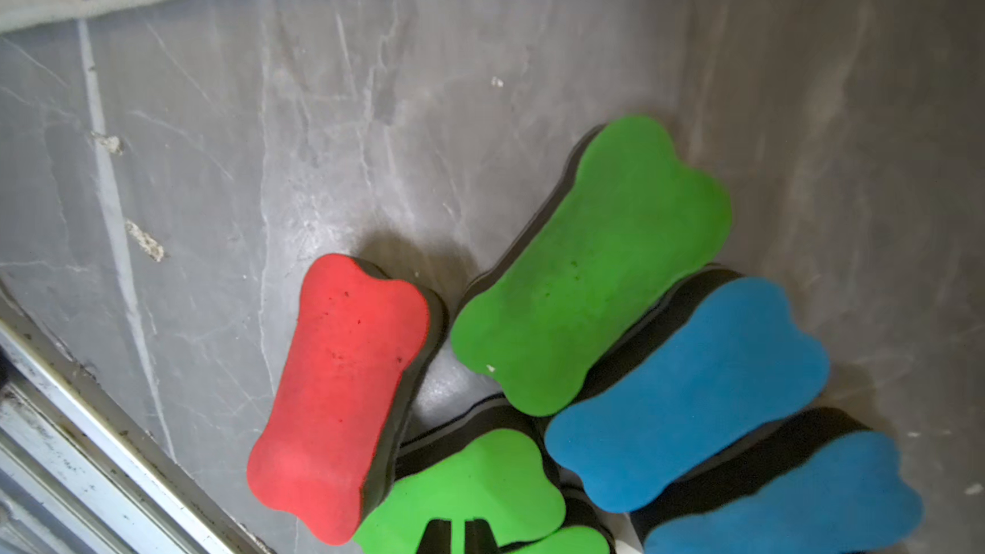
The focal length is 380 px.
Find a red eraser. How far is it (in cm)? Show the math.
Location: (368, 332)
Edges: (300, 519), (384, 274)
Apparent size = sqrt((384 - 300)**2 + (519 - 274)**2) = 259 px
True size ~ 7.1 cm
Depth = focal length * true size / apparent size = 380 * 7.1 / 259 = 10.4 cm
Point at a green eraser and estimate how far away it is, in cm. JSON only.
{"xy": [630, 225], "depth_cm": 9.2}
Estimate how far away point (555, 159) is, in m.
0.11
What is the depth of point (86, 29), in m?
0.11
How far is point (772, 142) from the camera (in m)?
0.10
